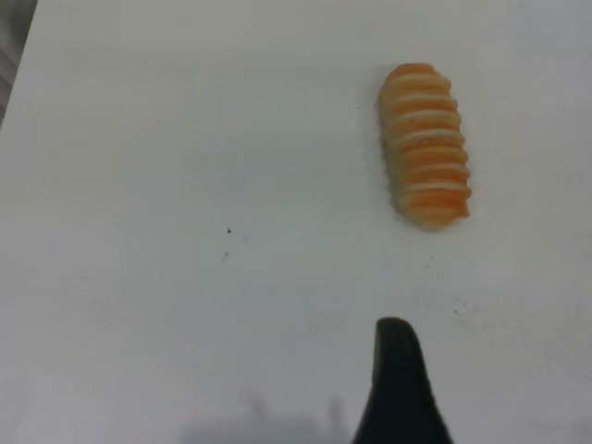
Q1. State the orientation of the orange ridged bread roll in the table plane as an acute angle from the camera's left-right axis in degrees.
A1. roughly 85 deg

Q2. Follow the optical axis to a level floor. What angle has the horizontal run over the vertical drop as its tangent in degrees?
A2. roughly 20 deg

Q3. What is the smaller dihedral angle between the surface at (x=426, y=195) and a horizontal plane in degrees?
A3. roughly 20 deg

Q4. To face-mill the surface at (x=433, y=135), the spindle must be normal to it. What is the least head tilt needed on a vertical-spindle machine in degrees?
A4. roughly 5 deg

